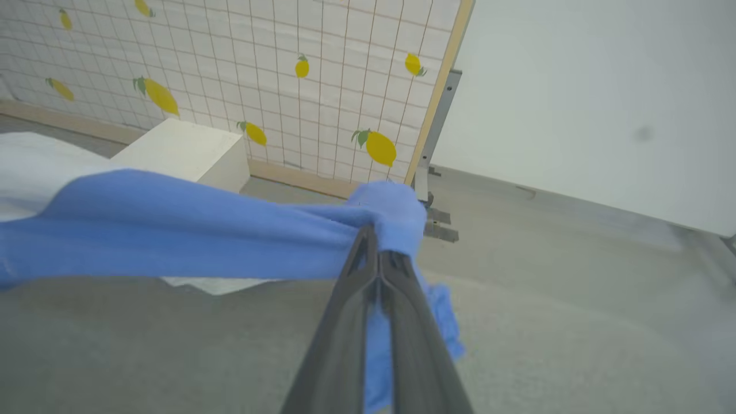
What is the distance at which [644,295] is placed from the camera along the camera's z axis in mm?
730

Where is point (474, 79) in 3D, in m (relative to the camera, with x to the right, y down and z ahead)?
(0.245, -0.296, 0.661)

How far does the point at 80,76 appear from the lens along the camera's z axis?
71.5cm

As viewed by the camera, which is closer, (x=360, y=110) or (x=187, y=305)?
(x=187, y=305)

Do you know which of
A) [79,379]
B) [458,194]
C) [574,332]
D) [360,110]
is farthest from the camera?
[458,194]

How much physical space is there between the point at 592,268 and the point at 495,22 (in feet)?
2.25

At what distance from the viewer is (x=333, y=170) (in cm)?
77.5

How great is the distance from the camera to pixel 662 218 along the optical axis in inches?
33.21

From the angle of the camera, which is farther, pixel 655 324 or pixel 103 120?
pixel 103 120

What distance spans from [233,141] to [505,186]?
79.8 centimetres

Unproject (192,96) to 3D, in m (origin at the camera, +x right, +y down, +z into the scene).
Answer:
(-0.441, -0.274, 0.699)

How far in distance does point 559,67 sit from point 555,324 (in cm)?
58.4

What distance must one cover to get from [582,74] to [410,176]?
0.44 meters

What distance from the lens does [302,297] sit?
24.6cm

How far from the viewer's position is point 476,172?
845mm

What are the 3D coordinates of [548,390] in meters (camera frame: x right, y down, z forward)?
(0.146, 0.150, 0.227)

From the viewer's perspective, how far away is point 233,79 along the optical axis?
25.48 inches

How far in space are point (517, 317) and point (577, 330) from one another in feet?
0.20

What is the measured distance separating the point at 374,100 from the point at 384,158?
0.15 m

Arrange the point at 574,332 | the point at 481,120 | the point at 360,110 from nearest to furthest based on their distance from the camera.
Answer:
the point at 574,332, the point at 360,110, the point at 481,120

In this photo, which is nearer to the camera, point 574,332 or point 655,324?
point 574,332

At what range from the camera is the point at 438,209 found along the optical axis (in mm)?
858

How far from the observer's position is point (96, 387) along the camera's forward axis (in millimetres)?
174
